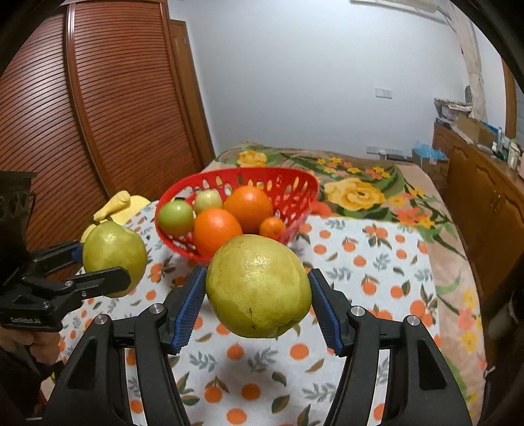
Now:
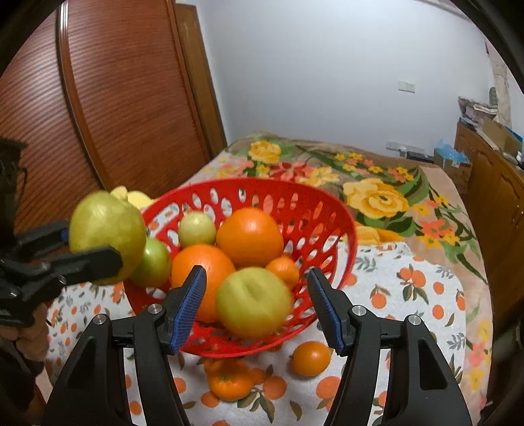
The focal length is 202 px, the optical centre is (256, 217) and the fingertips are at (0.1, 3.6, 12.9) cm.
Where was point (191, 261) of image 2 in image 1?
[208, 220]
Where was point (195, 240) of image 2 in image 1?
[209, 206]
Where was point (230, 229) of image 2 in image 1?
[234, 199]
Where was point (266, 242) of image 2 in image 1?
[261, 206]
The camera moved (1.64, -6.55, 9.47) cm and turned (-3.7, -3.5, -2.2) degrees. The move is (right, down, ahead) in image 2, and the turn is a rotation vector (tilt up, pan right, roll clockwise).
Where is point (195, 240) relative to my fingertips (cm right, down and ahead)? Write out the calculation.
In image 1: (209, 206)
Lens distortion: small
With the camera's turn undone = (209, 206) rotated by (3.7, 3.5, 2.2) degrees = (222, 192)
Disparity in y = 192 − 240 = -48 px
Pixels from centre = 192 − 217 = -25 px
Depth = (focal length × move down − pixels from centre × move ahead) / disparity = (202 × (-6.55) − (-25) × 9.47) / (-48) = (-1323.1 − (-236.75)) / (-48) = -1086.35 / (-48) = 22.6 cm
Right of the camera ≈ -7.1 cm
Down from the camera ≈ 2.7 cm
From the fingertips = (right, down, depth) − fingertips = (-7.1, 2.7, 22.6) − (0.1, 3.6, 12.9) = (-7.2, -0.9, 9.7) cm
Would closing now pinch that exact spot? no
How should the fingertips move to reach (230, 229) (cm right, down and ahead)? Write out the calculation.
In image 1: (234, 199)
Lens distortion: small
With the camera's turn undone = (234, 199) rotated by (3.7, 3.5, 2.2) degrees = (247, 185)
Disparity in y = 185 − 229 = -44 px
Pixels from centre = 185 − 217 = -32 px
Depth = (focal length × move down − pixels from centre × move ahead) / disparity = (202 × (-6.55) − (-32) × 9.47) / (-44) = (-1323.1 − (-303.04)) / (-44) = -1020.06 / (-44) = 23.2 cm
Right of the camera = (x − centre x) × depth / focal length = (230 − 256) × 23.2 / 202 = -3.0 cm
Down from the camera = (y − centre y) × depth / focal length = (229 − 217) × 23.2 / 202 = 1.4 cm
From the fingertips = (right, down, depth) − fingertips = (-3.0, 1.4, 23.2) − (0.1, 3.6, 12.9) = (-3.1, -2.2, 10.3) cm
Would closing now pinch that exact spot? no
